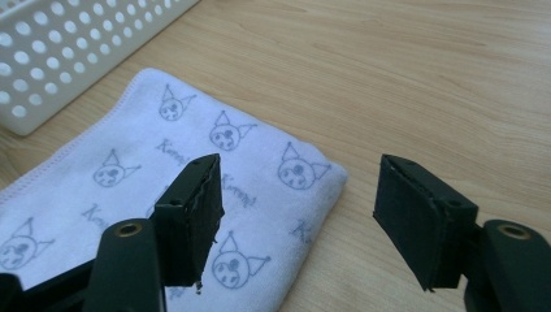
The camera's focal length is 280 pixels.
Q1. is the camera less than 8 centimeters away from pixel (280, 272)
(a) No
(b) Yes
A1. a

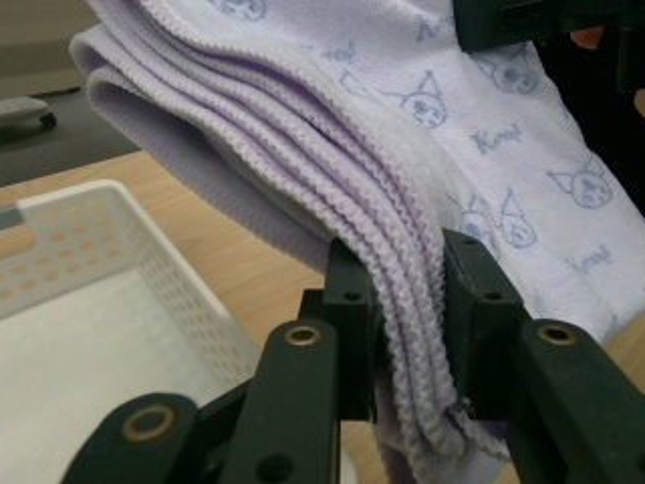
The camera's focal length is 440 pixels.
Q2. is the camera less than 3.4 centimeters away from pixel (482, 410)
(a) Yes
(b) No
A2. b

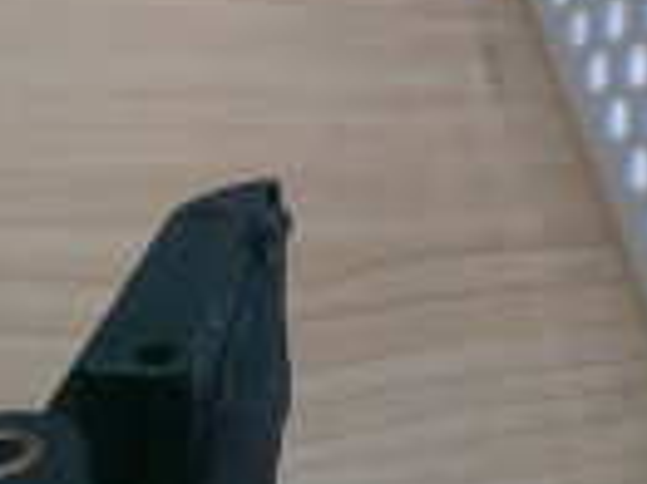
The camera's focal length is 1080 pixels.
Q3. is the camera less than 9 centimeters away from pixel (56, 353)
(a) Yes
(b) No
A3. b

